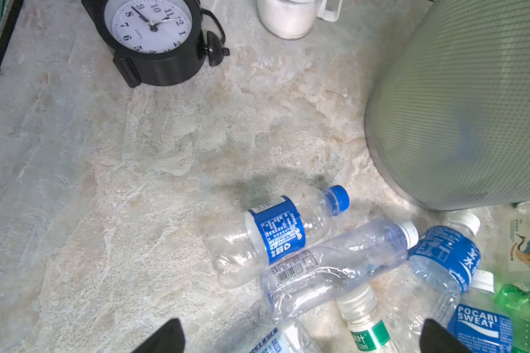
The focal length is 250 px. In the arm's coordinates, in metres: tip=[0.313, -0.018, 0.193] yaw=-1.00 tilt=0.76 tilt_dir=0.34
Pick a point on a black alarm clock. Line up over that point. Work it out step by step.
Black alarm clock: at (144, 14)
Where the gripper would land: (267, 288)
Gap right in the image ≈ -0.145 m
Gap up in the image ≈ 0.274 m
Image right, in the arm's axes = (cos(yaw), sin(yaw)) = (cos(-1.00), sin(-1.00)) = (0.540, -0.841)
Image up, in the arm's axes = (-sin(yaw), cos(yaw)) = (0.841, 0.540)
Move = gap right × image right + gap up × image up = -0.145 × (0.540, -0.841) + 0.274 × (0.841, 0.540) = (0.152, 0.270) m
Goal = tip + move = (0.313, -0.018) + (0.152, 0.270) = (0.465, 0.252) m
Length of the move = √(0.152² + 0.270²) = 0.310 m
Lined up already (within 0.02 m)? 0.310 ≥ 0.02, so no
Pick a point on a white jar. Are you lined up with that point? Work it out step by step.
White jar: at (290, 8)
Where the gripper would land: (267, 288)
Gap right in the image ≈ 0.019 m
Gap up in the image ≈ 0.304 m
Image right, in the arm's axes = (cos(yaw), sin(yaw)) = (cos(-1.00), sin(-1.00)) = (0.540, -0.841)
Image up, in the arm's axes = (-sin(yaw), cos(yaw)) = (0.841, 0.540)
Move = gap right × image right + gap up × image up = 0.019 × (0.540, -0.841) + 0.304 × (0.841, 0.540) = (0.266, 0.148) m
Goal = tip + move = (0.313, -0.018) + (0.266, 0.148) = (0.579, 0.130) m
Length of the move = √(0.266² + 0.148²) = 0.304 m
Lined up (within 0.02 m)? 0.304 ≥ 0.02, so no
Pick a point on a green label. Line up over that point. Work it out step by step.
Green label: at (371, 339)
Where the gripper would land: (267, 288)
Gap right in the image ≈ 0.104 m
Gap up in the image ≈ -0.047 m
Image right, in the arm's axes = (cos(yaw), sin(yaw)) = (cos(-1.00), sin(-1.00)) = (0.540, -0.841)
Image up, in the arm's axes = (-sin(yaw), cos(yaw)) = (0.841, 0.540)
Move = gap right × image right + gap up × image up = 0.104 × (0.540, -0.841) + (-0.047) × (0.841, 0.540) = (0.017, -0.113) m
Goal = tip + move = (0.313, -0.018) + (0.017, -0.113) = (0.330, -0.131) m
Length of the move = √(0.017² + (-0.113)²) = 0.114 m
Lined up already (within 0.02 m)? 0.114 ≥ 0.02, so no
